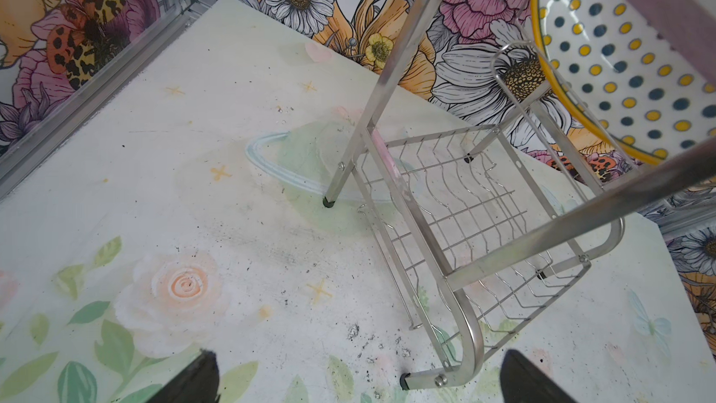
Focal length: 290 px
pre-approach fingertip alignment for the dotted plate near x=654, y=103 (mm; positive means left and down): [-172, -62]
the dish rack near x=481, y=271 lateral displacement from the gripper axis (mm; positive means left): -83
camera range to the dish rack near x=481, y=271 (mm): 194
